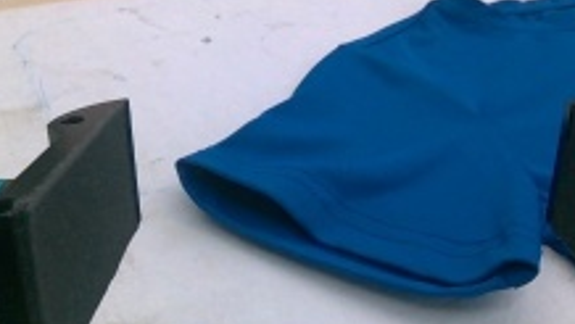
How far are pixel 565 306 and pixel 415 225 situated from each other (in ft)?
0.17

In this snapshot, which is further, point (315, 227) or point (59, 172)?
point (315, 227)

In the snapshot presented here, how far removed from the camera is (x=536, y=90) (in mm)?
273

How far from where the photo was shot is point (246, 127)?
0.728 ft

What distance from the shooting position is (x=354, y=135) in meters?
0.23

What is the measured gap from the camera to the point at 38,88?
0.26 m

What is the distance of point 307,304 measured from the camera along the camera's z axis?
0.17 meters

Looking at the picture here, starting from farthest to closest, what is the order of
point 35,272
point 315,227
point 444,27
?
point 444,27 → point 315,227 → point 35,272

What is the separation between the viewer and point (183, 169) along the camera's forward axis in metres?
0.19

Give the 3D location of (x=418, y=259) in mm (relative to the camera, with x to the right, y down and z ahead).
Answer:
(40, 30, 178)

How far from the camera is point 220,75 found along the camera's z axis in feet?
0.91

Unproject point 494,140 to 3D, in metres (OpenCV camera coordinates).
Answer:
(0.085, -0.009, 0.235)

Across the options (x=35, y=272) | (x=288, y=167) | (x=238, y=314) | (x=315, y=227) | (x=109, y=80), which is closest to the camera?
(x=35, y=272)

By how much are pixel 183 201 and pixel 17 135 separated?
0.271 ft

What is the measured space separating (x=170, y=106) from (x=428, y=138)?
11.3cm

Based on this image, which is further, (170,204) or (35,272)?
(170,204)

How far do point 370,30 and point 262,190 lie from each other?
17.9 cm

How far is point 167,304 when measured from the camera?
16.6cm

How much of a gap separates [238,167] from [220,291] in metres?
0.04

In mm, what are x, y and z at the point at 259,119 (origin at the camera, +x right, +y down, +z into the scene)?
(-11, -17, 229)

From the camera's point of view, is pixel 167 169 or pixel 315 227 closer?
pixel 315 227

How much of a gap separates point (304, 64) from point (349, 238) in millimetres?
130

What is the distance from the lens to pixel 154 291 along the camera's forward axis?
0.556ft
